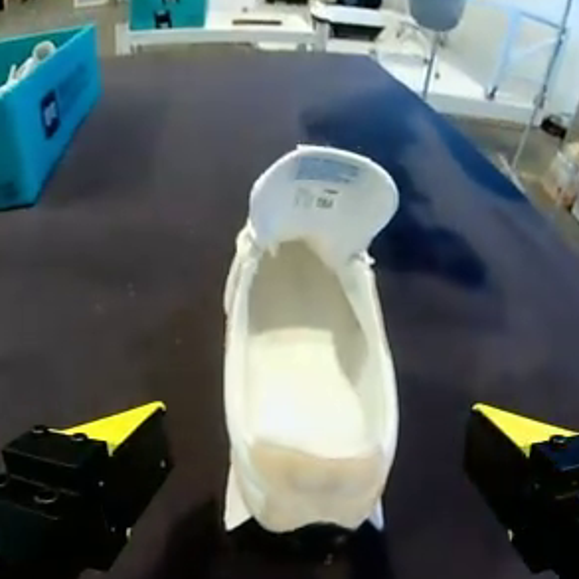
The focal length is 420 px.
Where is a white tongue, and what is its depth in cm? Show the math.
Location: (329, 198)
Edges: (253, 185), (389, 220)
Size in pixels = √((389 - 253)² + (220 - 185)²) = 140 px
Actual size ≈ 7.1 cm
Distance = focal length × actual size / size in pixels = 420 × 7.1 / 140 = 21.3 cm
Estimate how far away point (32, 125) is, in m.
0.382
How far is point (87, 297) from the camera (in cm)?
31.8
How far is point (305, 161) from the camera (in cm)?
19.2
